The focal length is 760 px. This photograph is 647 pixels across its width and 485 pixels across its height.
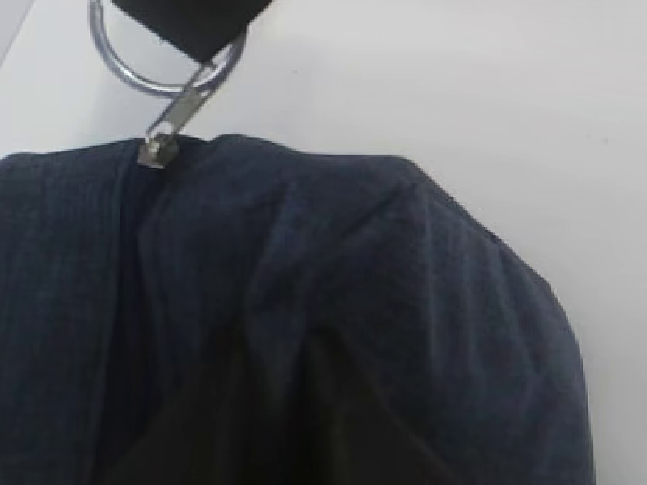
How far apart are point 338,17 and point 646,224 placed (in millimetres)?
159

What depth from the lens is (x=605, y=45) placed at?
12.11 inches

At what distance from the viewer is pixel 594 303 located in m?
0.284

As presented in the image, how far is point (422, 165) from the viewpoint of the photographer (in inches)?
12.57

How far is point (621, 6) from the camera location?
0.310 m

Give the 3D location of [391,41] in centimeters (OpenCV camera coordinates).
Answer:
(3.0, -9.0, 33.9)

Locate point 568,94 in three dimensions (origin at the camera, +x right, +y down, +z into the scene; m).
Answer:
(0.096, -0.059, 0.307)

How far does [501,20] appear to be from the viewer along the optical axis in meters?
0.325

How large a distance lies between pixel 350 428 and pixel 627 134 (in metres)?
0.242

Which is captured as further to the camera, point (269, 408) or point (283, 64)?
point (283, 64)

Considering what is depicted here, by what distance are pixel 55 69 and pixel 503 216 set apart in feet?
0.824

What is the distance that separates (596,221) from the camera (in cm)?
29.1

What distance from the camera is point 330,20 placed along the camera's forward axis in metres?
0.352

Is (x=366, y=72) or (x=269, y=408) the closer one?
(x=269, y=408)

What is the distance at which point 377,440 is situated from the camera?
3.47 inches

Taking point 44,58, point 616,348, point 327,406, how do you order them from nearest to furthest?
point 327,406
point 616,348
point 44,58

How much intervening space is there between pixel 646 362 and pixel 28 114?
31.4 centimetres
